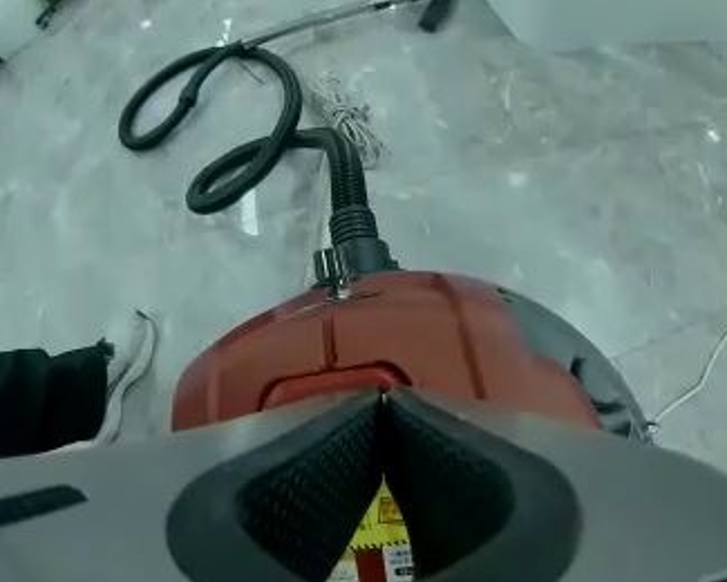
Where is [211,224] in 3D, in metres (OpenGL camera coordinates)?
(-0.326, 0.132, -0.683)

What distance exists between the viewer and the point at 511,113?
0.618 m

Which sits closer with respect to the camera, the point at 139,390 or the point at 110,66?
the point at 139,390

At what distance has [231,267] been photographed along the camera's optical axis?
64.8 cm

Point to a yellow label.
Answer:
(372,531)

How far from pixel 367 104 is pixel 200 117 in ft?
1.531

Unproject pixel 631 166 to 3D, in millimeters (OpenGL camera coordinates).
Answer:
(547, 231, -539)

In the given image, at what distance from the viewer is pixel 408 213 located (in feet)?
1.981

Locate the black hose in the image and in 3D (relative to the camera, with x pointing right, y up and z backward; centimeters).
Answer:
(289,106), at (-15.6, 37.0, -61.5)

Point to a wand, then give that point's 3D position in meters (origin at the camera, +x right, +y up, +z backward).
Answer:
(329, 12), at (-0.104, 0.757, -0.734)

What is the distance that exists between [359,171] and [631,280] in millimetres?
511

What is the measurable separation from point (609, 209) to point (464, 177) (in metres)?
0.288

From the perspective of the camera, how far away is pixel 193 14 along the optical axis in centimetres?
98.0

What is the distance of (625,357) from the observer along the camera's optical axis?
1.562 feet

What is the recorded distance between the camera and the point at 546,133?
1.938 feet

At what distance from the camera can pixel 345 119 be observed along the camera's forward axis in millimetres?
649

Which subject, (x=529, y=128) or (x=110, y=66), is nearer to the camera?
(x=529, y=128)

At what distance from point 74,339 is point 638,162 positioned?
1298 mm

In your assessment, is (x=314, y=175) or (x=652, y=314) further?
(x=314, y=175)

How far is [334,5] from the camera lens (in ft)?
2.747
